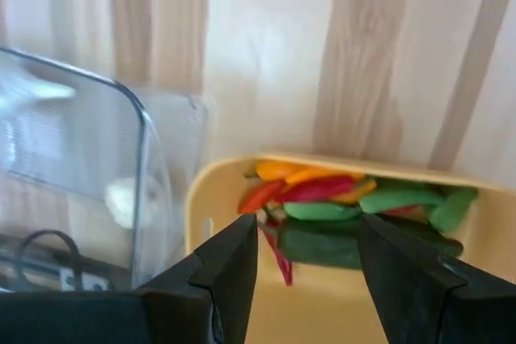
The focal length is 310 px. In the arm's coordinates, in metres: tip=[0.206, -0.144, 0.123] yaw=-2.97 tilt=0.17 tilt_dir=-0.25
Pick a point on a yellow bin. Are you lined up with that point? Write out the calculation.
Yellow bin: at (506, 238)
Going straight down, the gripper lands at: (318, 165)
Gap right in the image: about 0.118 m
Gap up in the image: about -0.044 m
Image right, in the arm's axes = (cos(yaw), sin(yaw)) = (cos(-2.97), sin(-2.97)) = (-0.985, -0.171)
Image up, in the arm's axes = (-sin(yaw), cos(yaw)) = (0.171, -0.985)
Move = gap right * image right + gap up * image up = 0.118 * (-0.985, -0.171) + (-0.044) * (0.171, -0.985) = (-0.124, 0.023) m
New position = tip + move = (0.206, -0.144) + (-0.124, 0.023) = (0.082, -0.121) m
Length of the move = sqrt((-0.124)^2 + 0.023^2) = 0.126 m
Lined up (within 0.02 m)? 0.126 >= 0.02, so no
